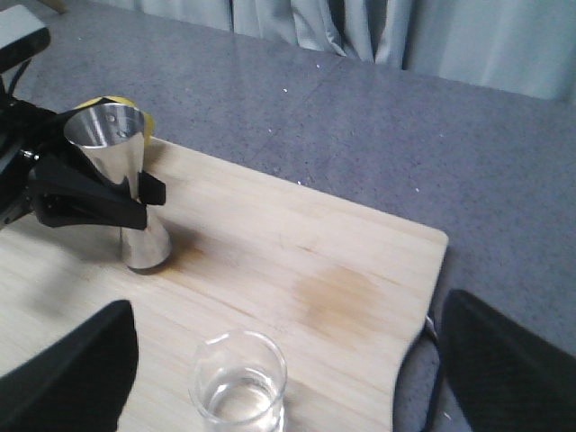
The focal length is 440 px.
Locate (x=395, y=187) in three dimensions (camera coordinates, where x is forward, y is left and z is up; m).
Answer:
(0.448, -0.106, 0.019)

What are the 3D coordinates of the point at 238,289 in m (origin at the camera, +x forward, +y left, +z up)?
(0.329, 0.040, -0.062)

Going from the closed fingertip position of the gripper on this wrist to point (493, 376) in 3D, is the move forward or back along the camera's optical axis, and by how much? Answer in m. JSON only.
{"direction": "back", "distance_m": 0.027}

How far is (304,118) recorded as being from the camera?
1.785ft

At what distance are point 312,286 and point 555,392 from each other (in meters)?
0.265

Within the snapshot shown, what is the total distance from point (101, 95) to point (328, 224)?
0.376m

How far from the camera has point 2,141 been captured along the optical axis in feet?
0.918

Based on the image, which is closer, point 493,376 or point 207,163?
point 493,376

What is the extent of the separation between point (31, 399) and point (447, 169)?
456mm

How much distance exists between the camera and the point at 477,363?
9.7cm

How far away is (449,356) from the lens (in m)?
0.111

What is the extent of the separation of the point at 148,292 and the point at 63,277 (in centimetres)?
6.9

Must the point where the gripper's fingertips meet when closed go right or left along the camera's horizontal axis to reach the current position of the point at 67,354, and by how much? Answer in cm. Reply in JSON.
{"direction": "left", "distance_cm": 4.4}

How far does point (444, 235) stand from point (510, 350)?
0.302m

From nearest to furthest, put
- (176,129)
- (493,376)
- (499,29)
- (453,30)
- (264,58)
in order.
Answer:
(493,376) < (176,129) < (499,29) < (453,30) < (264,58)

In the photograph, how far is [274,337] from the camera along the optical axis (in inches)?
11.80

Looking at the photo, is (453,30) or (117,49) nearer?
(453,30)

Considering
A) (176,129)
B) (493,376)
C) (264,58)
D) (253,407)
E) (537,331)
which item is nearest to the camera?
(493,376)

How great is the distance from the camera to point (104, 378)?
9.5 cm

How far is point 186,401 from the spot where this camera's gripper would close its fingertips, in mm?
182

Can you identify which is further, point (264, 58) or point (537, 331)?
point (264, 58)

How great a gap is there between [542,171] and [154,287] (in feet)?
1.328

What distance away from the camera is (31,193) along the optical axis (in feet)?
0.943

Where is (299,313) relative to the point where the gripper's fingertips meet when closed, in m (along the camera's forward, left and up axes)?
(0.197, -0.005, -0.045)

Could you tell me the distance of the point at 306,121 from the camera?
0.539 meters

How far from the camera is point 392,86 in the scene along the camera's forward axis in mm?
604

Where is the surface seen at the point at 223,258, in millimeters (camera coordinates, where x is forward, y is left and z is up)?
(352, 54, -42)
